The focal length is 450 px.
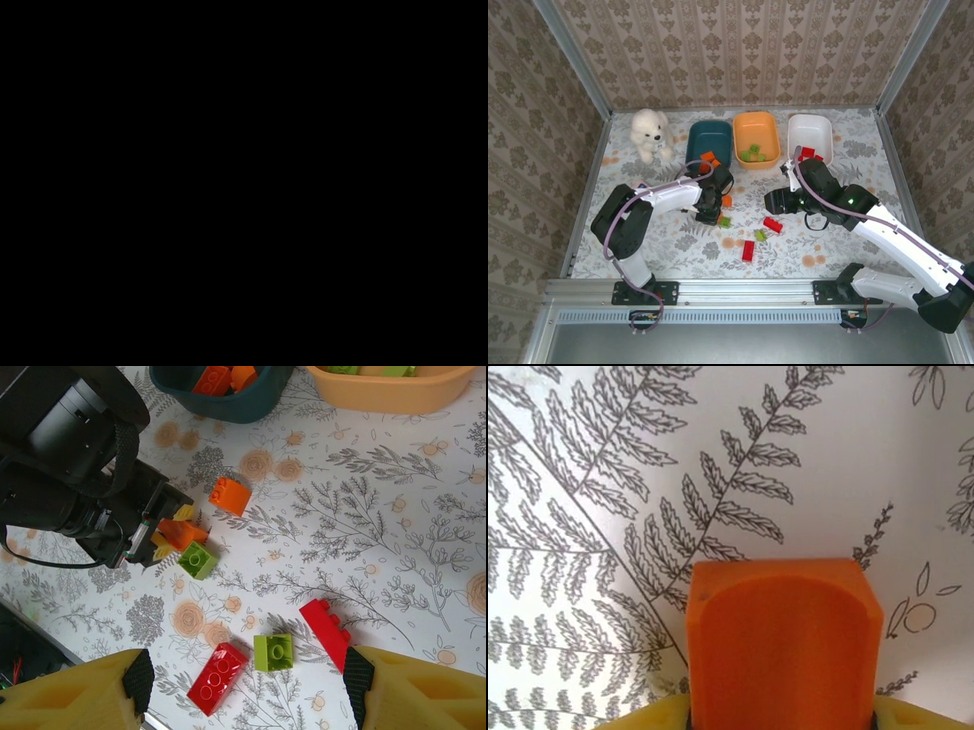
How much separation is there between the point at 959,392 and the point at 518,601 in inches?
3.50

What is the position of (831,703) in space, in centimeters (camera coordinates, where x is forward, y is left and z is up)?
(8.1, -1.9, -2.9)

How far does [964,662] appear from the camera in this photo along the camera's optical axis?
9.9cm

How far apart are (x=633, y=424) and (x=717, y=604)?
0.107 feet

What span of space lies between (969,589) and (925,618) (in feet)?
0.04

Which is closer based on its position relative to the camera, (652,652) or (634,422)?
(634,422)

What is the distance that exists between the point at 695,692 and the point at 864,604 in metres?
0.03

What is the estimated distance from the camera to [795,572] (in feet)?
0.26

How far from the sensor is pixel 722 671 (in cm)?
7.9

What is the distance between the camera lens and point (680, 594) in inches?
3.50

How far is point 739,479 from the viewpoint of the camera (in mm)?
79

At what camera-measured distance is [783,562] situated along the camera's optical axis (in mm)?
84

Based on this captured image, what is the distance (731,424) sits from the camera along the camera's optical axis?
75 millimetres

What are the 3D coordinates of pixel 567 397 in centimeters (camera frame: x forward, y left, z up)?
(7.3, 2.6, 2.4)

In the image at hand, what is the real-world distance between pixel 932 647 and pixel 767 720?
4.2cm

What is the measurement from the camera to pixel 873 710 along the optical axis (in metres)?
0.08

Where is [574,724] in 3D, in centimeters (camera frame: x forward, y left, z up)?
(10.3, 3.5, -4.0)

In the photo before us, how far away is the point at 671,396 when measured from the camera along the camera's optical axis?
0.240 feet

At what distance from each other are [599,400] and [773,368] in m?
0.03

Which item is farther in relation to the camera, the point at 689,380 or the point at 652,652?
the point at 652,652
